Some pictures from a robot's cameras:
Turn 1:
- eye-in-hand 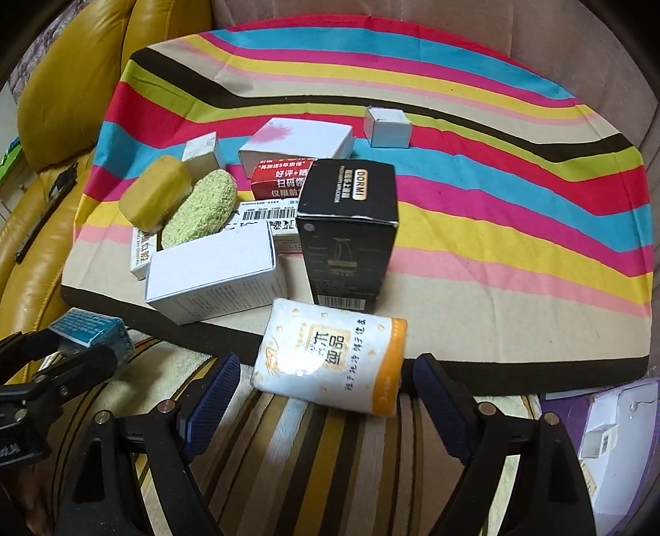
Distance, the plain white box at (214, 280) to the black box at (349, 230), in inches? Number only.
3.0
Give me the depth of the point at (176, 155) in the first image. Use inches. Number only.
10.2
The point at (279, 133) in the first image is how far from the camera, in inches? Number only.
7.9
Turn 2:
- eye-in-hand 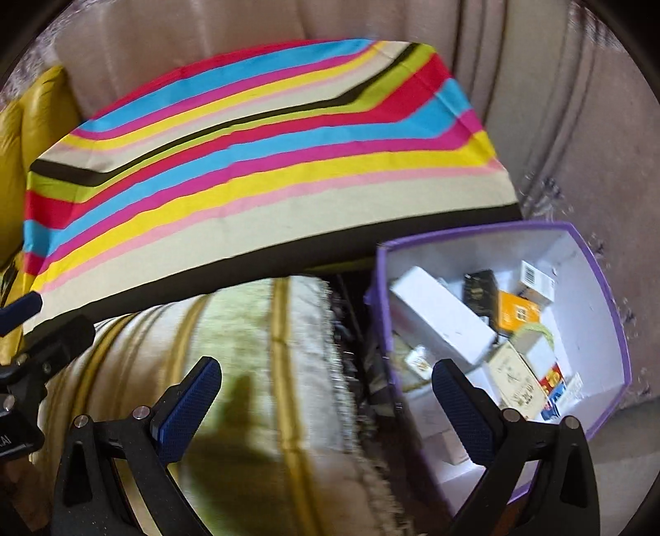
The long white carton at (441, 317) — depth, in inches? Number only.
6.8
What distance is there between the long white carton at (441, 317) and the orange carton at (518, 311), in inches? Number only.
6.9
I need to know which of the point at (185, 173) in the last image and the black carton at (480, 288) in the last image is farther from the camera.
point at (185, 173) in the last image
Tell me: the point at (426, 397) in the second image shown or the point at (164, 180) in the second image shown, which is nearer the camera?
point at (426, 397) in the second image shown
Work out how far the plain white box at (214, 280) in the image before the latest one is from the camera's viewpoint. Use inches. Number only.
5.0
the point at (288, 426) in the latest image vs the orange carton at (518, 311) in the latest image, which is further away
orange carton at (518, 311) in the latest image
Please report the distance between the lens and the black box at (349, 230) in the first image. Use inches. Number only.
3.6
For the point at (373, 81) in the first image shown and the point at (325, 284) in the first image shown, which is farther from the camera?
point at (373, 81) in the first image shown
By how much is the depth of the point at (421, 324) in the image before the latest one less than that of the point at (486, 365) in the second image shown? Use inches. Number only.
1.4
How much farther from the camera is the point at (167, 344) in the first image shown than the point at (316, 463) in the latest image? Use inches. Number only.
2.0
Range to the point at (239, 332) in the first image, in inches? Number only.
6.1
